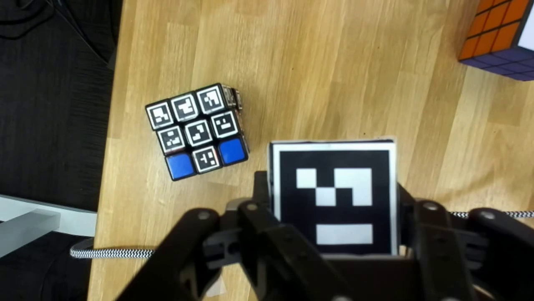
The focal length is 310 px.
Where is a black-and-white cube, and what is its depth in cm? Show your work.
Position in the image: (197, 128)
Edges: (194, 121), (201, 144)
Apparent size = √((201 - 194)² + (144 - 121)²) = 24 px
True size ≈ 1.6 cm
Distance = focal length · true size / apparent size = 310 · 1.6 / 24 = 20.7 cm
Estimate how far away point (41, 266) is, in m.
1.060
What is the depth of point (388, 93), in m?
0.252
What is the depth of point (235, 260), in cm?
11.9
